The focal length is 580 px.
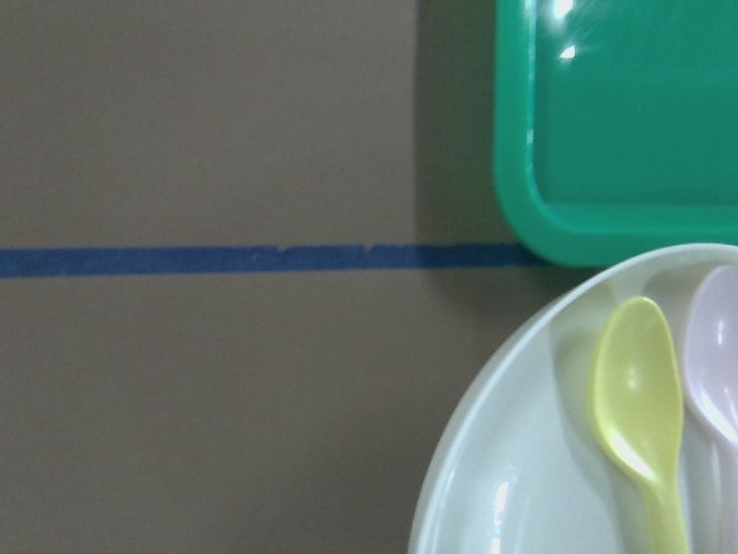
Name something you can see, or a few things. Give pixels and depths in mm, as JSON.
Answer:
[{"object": "tray", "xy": [644, 107], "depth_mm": 243}, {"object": "plate", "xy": [531, 485], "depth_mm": 166}]

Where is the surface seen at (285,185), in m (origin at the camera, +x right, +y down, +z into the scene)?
(-0.031, -0.034, 0.218)

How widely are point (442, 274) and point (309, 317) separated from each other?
0.056 m

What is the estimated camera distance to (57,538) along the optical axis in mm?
204

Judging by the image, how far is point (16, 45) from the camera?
0.195 meters

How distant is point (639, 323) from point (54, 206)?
0.193 metres

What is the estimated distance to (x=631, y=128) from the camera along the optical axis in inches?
9.53

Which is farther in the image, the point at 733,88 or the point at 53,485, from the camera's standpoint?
the point at 733,88

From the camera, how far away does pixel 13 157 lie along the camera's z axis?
196 millimetres

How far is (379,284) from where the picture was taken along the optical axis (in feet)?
0.749

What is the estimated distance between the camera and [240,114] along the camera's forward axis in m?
0.213

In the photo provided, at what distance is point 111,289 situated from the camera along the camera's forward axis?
0.205 meters

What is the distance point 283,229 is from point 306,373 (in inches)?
2.19

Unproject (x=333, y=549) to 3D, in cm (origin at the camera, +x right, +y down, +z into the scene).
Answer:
(-1.4, 10.6, 22.6)

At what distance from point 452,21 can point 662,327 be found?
0.139 m

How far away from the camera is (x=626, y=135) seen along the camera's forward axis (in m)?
0.242

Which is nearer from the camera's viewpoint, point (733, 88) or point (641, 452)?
point (641, 452)

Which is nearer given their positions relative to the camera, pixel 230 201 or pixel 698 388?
pixel 698 388
